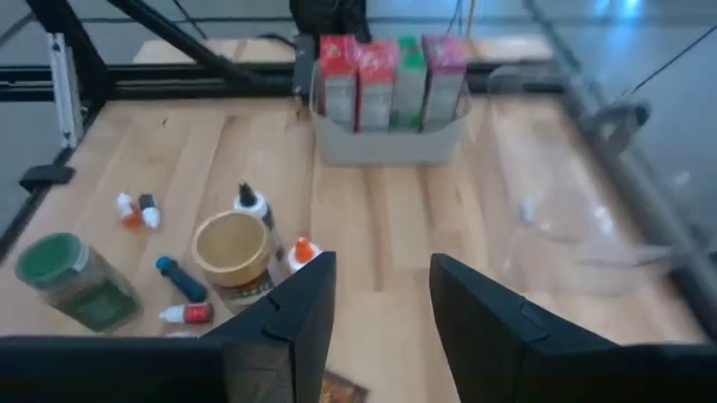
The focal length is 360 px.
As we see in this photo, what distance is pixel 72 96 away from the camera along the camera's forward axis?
50.4cm

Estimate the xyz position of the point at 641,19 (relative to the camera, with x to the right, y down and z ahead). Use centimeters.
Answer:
(202.0, -130.0, 254.5)

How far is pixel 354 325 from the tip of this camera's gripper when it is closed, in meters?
0.266

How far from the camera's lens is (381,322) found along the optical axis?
0.357 metres

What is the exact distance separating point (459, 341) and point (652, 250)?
44.5cm

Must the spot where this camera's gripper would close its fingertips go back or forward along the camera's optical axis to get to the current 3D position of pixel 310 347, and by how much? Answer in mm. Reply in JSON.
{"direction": "back", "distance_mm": 37}

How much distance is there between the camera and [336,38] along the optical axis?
1.441 feet

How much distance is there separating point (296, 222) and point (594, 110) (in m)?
0.455

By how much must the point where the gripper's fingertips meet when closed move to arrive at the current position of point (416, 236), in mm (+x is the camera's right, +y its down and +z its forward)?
(59, 20, 311)

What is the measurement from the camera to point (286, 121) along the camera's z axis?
0.543 m

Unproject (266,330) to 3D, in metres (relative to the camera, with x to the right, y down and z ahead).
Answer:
(-0.015, 0.021, 0.061)

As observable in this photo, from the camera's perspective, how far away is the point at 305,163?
1.604 ft

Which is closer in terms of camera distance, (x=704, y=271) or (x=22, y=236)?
(x=704, y=271)

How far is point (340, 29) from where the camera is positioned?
49.3 cm

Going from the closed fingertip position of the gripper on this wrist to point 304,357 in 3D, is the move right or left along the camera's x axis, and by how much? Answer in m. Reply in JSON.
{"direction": "left", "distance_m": 0.020}

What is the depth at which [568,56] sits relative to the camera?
2.234 m

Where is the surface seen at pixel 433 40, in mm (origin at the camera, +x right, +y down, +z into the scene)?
(95, -200, 445)

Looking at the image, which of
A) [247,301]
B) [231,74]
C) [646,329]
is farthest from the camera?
[231,74]

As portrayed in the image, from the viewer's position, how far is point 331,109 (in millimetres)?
446

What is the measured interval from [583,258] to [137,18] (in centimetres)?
62.1

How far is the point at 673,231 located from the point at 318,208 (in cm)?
40.3

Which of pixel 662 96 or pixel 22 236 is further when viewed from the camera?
pixel 662 96

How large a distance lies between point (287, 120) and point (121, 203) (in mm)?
244

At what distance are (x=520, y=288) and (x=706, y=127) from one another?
221.3cm

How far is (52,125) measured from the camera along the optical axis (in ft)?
1.741

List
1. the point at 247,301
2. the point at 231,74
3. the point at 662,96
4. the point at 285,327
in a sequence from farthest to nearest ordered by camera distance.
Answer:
the point at 662,96 > the point at 231,74 > the point at 247,301 > the point at 285,327

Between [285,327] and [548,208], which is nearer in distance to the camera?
[285,327]
